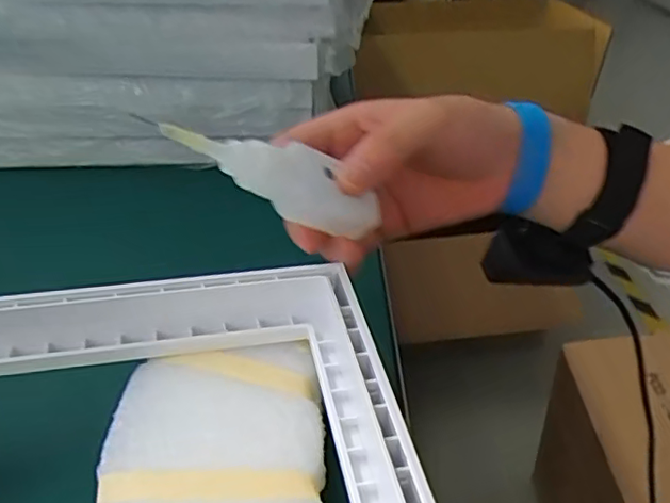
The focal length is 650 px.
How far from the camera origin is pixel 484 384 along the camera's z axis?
55.30 inches

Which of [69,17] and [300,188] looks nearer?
[300,188]

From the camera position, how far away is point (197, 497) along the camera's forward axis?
22.4 cm

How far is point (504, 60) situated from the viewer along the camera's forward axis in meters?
1.16

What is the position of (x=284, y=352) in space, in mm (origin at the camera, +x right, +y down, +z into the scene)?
(-22, 45, 289)

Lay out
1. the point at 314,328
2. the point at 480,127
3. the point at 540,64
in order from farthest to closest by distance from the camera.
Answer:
the point at 540,64, the point at 480,127, the point at 314,328

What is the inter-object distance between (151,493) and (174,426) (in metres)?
0.03

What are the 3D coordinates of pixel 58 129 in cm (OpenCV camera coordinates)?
(-21.5, -9.5, 50.2)

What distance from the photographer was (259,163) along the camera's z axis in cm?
26.9

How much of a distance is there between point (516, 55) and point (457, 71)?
0.12m

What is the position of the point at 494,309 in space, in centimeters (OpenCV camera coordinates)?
(28.0, 10.2, 113.5)

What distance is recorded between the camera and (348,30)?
17.95 inches

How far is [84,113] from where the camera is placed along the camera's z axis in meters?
0.49

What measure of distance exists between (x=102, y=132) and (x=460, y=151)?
30.9 cm

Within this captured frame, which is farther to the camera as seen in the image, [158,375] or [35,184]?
[35,184]

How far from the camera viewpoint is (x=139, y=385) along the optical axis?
0.27 m

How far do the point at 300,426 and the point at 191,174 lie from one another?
0.33 m

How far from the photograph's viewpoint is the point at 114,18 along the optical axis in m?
0.45

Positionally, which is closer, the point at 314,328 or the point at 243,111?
the point at 314,328

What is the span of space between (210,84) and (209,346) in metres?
0.26

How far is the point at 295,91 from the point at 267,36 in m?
0.05

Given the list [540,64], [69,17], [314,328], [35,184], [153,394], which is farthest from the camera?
[540,64]

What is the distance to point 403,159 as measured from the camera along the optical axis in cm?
29.9
